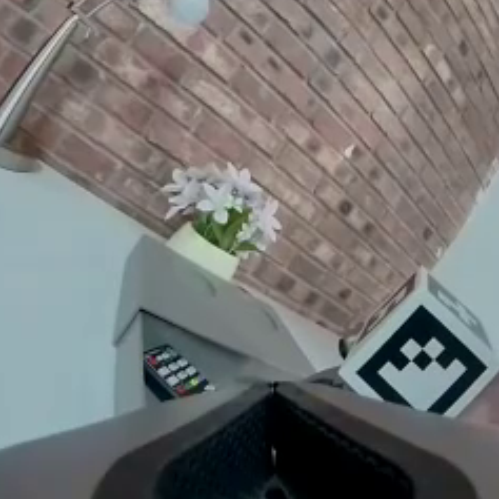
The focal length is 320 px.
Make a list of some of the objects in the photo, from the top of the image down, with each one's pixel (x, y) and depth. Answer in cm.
white flower pot: [186, 241], 49.2 cm
black remote control: [169, 373], 23.4 cm

